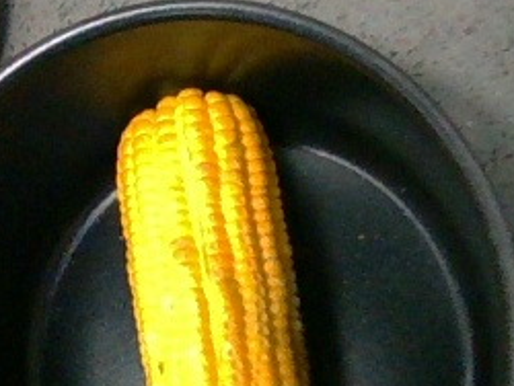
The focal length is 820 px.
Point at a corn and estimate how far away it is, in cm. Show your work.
Location: (210, 272)
Endpoints: (145, 370), (303, 346)
Apparent span = sqrt((303 - 145)^2 + (370 - 346)^2) = 160 px
True span: about 4.5 cm
Depth = focal length * true span / apparent span = 820 * 4.5 / 160 = 23.1 cm
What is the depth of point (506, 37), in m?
0.270
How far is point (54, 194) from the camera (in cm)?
27.8
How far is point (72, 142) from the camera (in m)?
0.263
